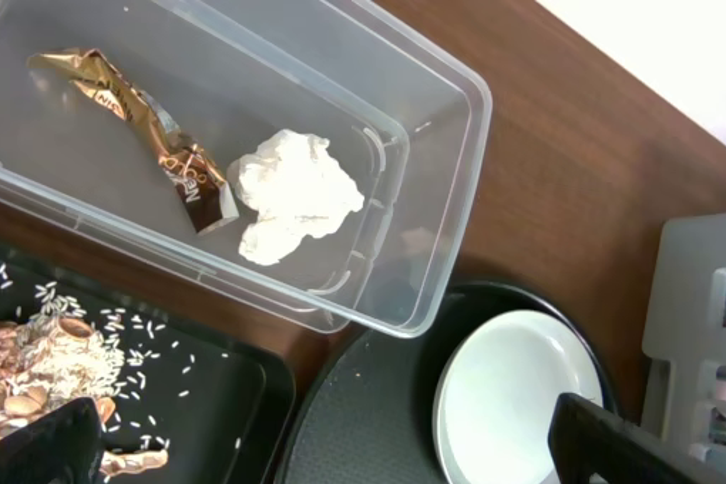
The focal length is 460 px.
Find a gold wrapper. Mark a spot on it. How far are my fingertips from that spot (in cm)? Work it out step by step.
Where the fingertips would meet: at (325, 420), depth ≈ 9.5 cm
Gold wrapper: at (201, 184), depth ≈ 30.8 cm
Forward = object depth - fingertip depth = 30.8 - 9.5 = 21.3 cm
Right of the fingertips ≈ -8.4 cm
Down from the fingertips ≈ -8.2 cm
Distance = √(forward² + right² + down²) = √(21.3² + (-8.4)² + (-8.2)²) = 24.3 cm
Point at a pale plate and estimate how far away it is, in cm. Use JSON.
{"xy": [520, 362], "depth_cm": 42.7}
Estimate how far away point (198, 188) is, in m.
0.31
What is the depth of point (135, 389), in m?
0.31
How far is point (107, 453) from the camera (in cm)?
29.4
